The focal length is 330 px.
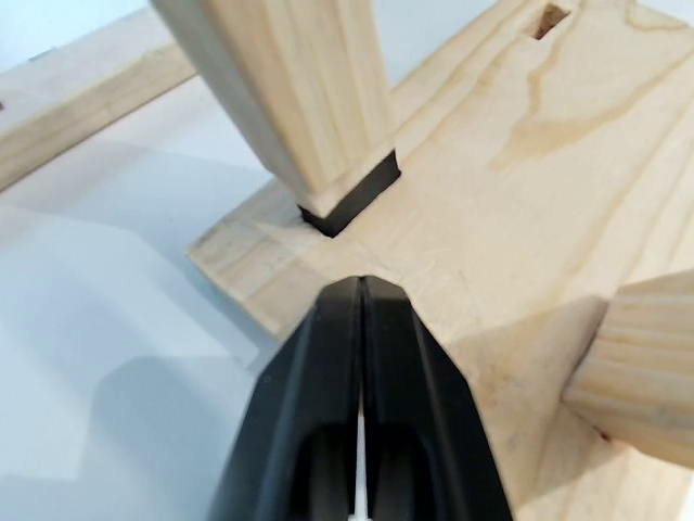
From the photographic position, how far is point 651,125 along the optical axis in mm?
131

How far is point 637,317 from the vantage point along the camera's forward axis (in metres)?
0.088

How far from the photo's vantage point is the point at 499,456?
3.35 inches

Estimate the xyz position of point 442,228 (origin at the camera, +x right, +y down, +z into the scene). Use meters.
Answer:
(0.031, -0.016, 0.115)

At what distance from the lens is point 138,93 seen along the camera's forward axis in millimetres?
172

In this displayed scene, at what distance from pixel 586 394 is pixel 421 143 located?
0.329ft

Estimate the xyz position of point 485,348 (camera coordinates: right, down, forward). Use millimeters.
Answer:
(39, 22, 97)

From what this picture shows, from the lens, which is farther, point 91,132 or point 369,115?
point 91,132

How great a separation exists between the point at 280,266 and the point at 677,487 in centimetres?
12.6

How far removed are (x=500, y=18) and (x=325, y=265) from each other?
155 millimetres

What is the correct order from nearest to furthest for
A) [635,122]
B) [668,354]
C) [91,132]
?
[668,354], [635,122], [91,132]

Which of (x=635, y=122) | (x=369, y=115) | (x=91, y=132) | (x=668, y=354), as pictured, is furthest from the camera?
(x=91, y=132)

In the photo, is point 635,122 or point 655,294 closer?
point 655,294

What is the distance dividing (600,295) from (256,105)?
0.112 metres

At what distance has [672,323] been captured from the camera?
0.078m

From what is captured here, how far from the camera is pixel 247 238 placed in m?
0.115

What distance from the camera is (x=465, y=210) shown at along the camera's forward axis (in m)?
0.118

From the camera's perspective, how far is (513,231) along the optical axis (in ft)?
0.374

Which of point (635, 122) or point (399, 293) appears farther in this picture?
point (635, 122)

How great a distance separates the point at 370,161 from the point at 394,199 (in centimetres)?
1.8

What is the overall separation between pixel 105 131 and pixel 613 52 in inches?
9.82

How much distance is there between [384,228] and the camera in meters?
0.115

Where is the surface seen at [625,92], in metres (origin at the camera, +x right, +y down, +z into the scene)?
(0.115, -0.077, 0.138)
